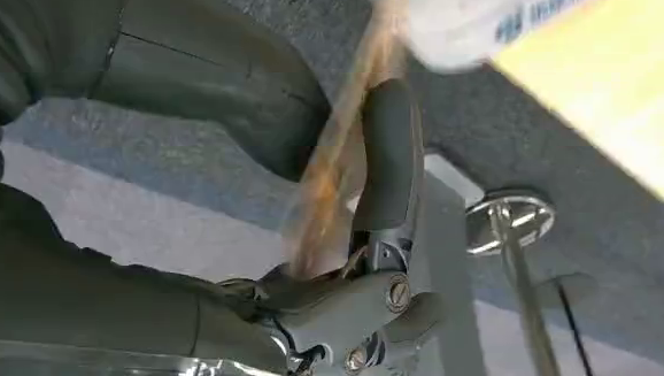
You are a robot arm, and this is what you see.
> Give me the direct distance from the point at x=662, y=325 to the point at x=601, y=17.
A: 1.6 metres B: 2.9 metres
B
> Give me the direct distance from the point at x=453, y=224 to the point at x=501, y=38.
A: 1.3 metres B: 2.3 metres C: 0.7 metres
A
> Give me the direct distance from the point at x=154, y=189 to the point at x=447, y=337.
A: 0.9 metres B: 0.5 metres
A
